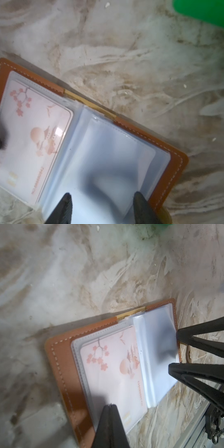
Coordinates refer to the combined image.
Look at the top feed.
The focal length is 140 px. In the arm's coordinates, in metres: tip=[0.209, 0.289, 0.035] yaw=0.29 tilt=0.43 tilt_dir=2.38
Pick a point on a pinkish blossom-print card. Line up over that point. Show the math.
Pinkish blossom-print card: pixel (32, 144)
Going straight down, the gripper lands at: (104, 190)
Gap right in the image ≈ -0.059 m
Gap up in the image ≈ 0.031 m
Image right, in the arm's axes = (cos(yaw), sin(yaw)) = (cos(0.29), sin(0.29)) = (0.958, 0.286)
Image up, in the arm's axes = (-sin(yaw), cos(yaw)) = (-0.286, 0.958)
Move = gap right × image right + gap up × image up = -0.059 × (0.958, 0.286) + 0.031 × (-0.286, 0.958) = (-0.065, 0.013) m
Goal = tip + move = (0.209, 0.289) + (-0.065, 0.013) = (0.144, 0.302) m
Length of the move = √((-0.065)² + 0.013²) = 0.066 m
Lined up to begin with (within 0.02 m)? 0.066 ≥ 0.02, so no
